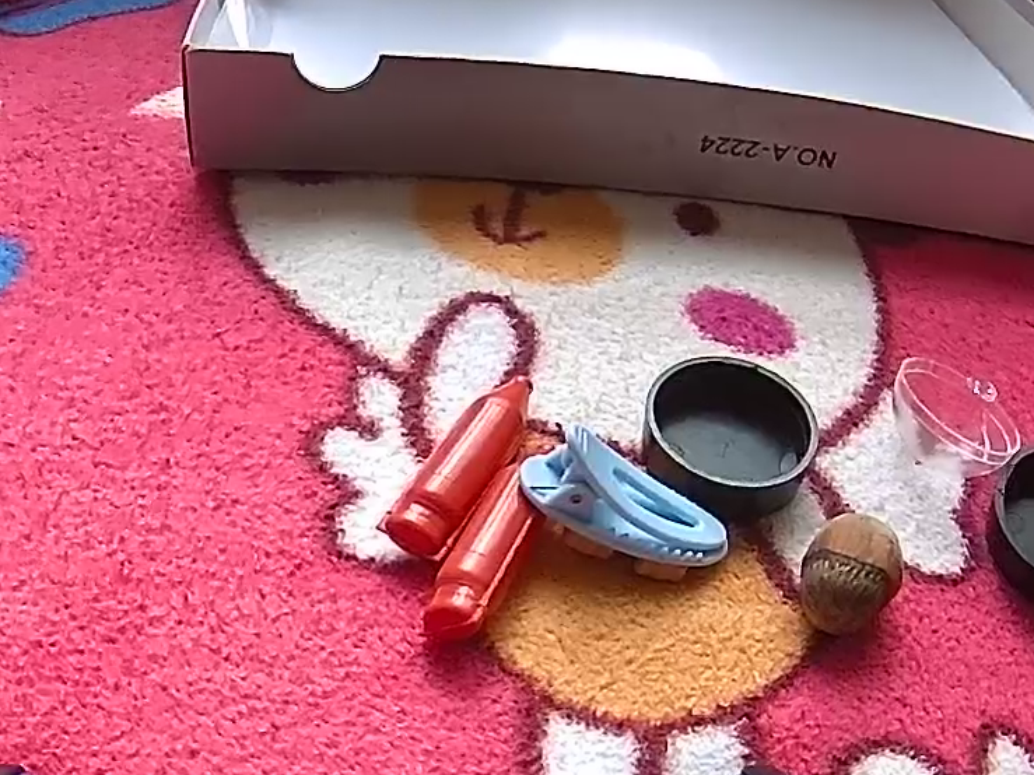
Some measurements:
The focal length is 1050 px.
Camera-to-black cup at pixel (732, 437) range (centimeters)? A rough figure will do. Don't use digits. Nineteen centimetres
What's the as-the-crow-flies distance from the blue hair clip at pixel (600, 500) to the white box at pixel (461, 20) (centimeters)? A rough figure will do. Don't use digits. Twenty-three centimetres
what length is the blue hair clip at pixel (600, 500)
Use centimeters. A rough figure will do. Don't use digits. Three centimetres
